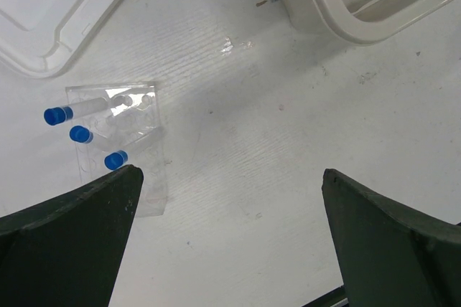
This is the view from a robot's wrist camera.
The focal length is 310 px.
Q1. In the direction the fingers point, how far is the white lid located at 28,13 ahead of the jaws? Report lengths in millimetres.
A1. ~194 mm

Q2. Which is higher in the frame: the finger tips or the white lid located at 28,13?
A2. the white lid located at 28,13

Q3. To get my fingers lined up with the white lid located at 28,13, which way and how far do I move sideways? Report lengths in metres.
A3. left by 0.200 m

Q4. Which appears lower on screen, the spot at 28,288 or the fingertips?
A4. the spot at 28,288

